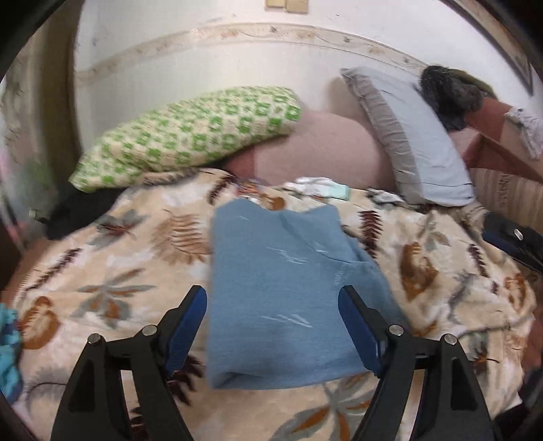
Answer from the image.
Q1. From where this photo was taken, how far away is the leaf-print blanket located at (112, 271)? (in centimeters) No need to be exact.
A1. Roughly 29 cm.

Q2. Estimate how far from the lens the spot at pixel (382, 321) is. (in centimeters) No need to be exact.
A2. Roughly 8 cm.

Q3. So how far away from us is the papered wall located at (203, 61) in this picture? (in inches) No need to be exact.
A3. Roughly 24 in.

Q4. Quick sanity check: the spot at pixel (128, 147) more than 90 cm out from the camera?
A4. No.

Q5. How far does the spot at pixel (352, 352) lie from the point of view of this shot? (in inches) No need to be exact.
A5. Roughly 7 in.

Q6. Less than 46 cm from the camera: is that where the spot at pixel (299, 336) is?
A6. Yes.

